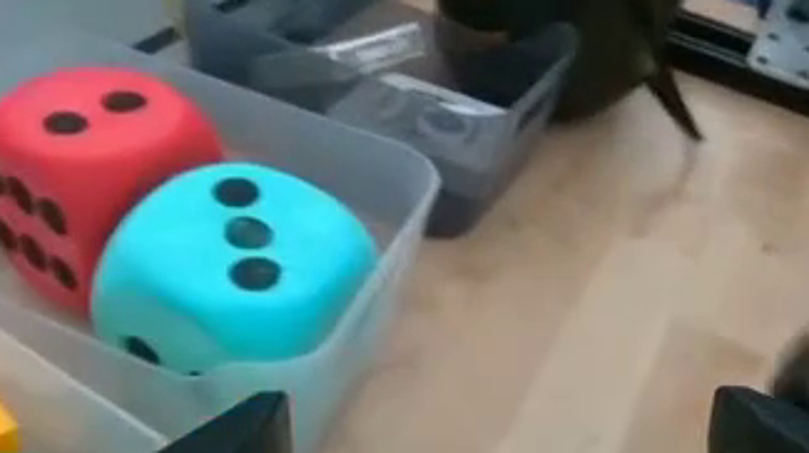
A person stands opposite the camera, facing it. Is 'reach left from the teal die at (242,255)' the right advice for getting the red die at (93,133)? Answer: No
Seen from the camera, does reaching the teal die at (242,255) from its left put the hand between the red die at (93,133) and the teal die at (242,255)? Answer: Yes
